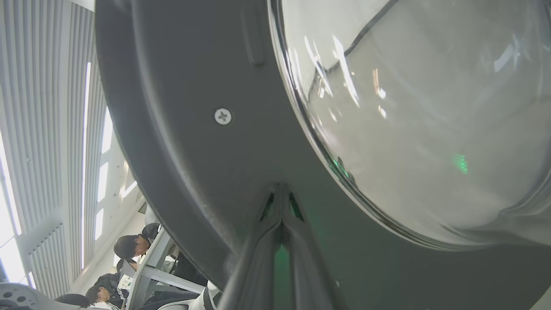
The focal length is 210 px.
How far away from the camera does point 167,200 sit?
8.1 cm
